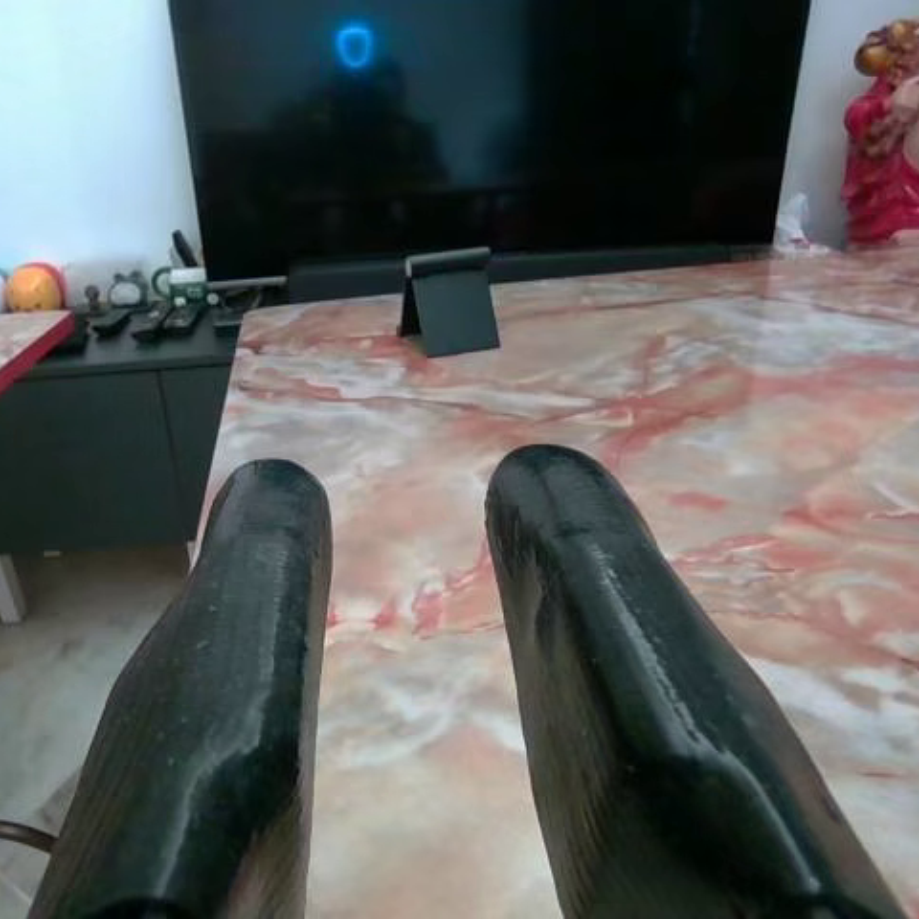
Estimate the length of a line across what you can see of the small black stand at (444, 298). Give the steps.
Real size: about 8.4 cm
Edge pixels: (440, 254), (451, 355)
Apparent size = sqrt((451 - 440)^2 + (355 - 254)^2) = 102 px
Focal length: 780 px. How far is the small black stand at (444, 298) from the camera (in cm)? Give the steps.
Distance from the camera = focal length * real size / apparent size = 780 * 8.4 / 102 = 64.2 cm
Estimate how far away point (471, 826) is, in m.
0.228
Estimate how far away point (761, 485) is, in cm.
39.7
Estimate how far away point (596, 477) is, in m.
0.092
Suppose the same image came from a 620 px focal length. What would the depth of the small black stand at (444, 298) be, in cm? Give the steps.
Distance from the camera = focal length * real size / apparent size = 620 * 8.4 / 102 = 51.1 cm
